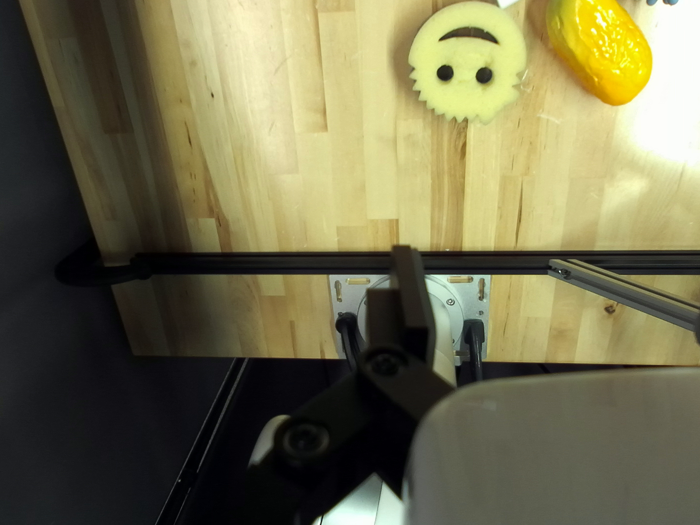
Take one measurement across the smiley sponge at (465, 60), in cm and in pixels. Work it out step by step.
Real size ~ 10.1 cm
Opposite edges: (409, 56), (525, 65)
Size in the image = sqrt((525 - 409)**2 + (65 - 56)**2) = 116 px
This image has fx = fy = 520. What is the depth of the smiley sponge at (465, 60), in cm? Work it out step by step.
Depth = focal length * real size / size in the image = 520 * 10.1 / 116 = 45.3 cm
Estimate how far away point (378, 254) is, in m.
0.598
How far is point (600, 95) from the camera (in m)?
0.458
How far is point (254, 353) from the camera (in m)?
0.689
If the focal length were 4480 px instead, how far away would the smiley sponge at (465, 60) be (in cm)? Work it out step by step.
Depth = focal length * real size / size in the image = 4480 * 10.1 / 116 = 390.1 cm
